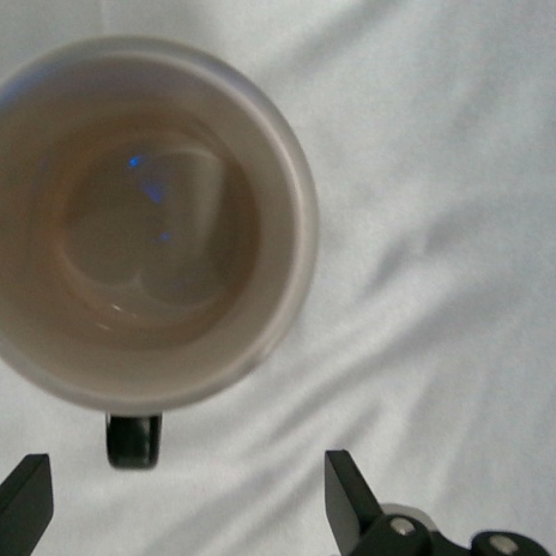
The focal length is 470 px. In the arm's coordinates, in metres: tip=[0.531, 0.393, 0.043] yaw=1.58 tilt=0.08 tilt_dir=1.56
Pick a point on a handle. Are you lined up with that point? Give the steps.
Handle: pixel (133, 442)
Spot straight below the gripper: (186, 408)
Gap right in the image ≈ -0.020 m
Gap up in the image ≈ 0.008 m (measured in the arm's xy plane; from this camera angle, the point appears below the landing spot)
Image right, in the arm's axes = (cos(yaw), sin(yaw)) = (cos(1.58), sin(1.58)) = (-0.009, 1.000)
Image up, in the arm's axes = (-sin(yaw), cos(yaw)) = (-1.000, -0.009)
Move = gap right · image right + gap up · image up = -0.020 · (-0.009, 1.000) + 0.008 · (-1.000, -0.009) = (-0.008, -0.020) m
Goal = tip + move = (0.531, 0.393) + (-0.008, -0.020) = (0.523, 0.373) m
Distance to move = √((-0.008)² + (-0.020)²) = 0.022 m
Lined up (within 0.02 m)? 0.022 ≥ 0.02, so no
